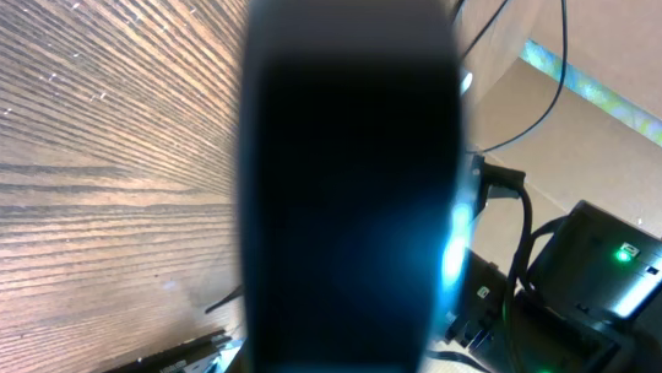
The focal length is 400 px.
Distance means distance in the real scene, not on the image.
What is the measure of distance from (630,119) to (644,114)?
0.85 inches

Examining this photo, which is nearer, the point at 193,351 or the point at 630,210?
the point at 193,351

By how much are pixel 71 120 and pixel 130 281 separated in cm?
15.5

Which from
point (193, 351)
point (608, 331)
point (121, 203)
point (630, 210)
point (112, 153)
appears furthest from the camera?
point (630, 210)

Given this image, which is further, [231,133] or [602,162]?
[602,162]

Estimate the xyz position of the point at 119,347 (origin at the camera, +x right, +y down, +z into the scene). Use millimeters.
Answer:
(-182, 138, 329)

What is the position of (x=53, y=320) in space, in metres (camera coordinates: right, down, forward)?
(-0.170, 0.082, 0.231)

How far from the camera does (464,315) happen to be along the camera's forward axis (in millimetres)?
260

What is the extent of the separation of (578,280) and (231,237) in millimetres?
261

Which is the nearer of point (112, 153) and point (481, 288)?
point (112, 153)

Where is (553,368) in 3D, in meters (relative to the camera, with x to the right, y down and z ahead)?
(0.129, 0.106, 0.237)

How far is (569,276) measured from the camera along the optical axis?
237mm

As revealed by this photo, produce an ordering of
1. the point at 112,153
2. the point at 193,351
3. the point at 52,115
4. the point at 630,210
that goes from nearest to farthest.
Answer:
the point at 193,351 → the point at 52,115 → the point at 112,153 → the point at 630,210

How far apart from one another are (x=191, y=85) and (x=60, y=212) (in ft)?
0.28

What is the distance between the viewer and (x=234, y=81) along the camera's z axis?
214 millimetres

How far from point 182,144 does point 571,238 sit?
0.23 meters

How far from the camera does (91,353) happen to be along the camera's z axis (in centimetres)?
29.8

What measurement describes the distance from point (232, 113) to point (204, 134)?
21 mm

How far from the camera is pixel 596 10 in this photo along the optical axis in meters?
0.67

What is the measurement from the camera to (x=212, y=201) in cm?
28.5

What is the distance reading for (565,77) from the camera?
85.9cm

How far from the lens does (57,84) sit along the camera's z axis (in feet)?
0.45

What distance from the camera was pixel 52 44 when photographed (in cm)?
12.8
